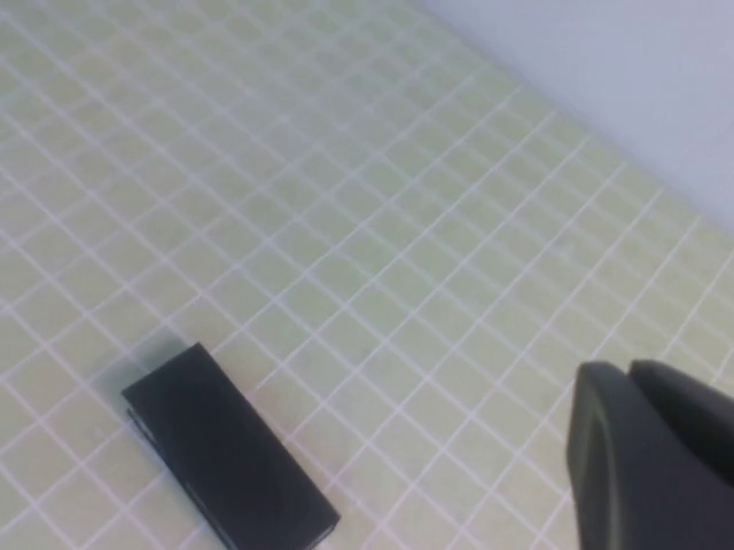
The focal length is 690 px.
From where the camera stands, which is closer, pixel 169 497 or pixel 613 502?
pixel 613 502

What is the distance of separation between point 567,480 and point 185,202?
16.77 inches

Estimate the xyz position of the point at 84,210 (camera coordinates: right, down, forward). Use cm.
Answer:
(-26.0, -7.4, 65.1)

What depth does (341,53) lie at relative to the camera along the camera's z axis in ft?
2.646

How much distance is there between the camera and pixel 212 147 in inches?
27.99

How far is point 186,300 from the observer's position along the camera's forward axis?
61.4 cm

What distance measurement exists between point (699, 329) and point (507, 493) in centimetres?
26.3

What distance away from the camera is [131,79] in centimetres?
74.5

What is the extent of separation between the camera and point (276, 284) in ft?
2.081

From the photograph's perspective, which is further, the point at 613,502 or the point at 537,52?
the point at 537,52

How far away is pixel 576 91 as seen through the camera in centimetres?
74.3

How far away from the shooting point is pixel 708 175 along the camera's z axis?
69.6cm

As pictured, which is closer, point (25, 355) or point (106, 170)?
point (25, 355)

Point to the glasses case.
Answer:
(224, 464)

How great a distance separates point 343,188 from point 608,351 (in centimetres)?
29.9

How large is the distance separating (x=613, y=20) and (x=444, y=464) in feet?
1.449

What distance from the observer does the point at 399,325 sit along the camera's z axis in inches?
24.71

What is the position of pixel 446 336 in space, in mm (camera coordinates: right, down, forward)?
(74, 42, 628)
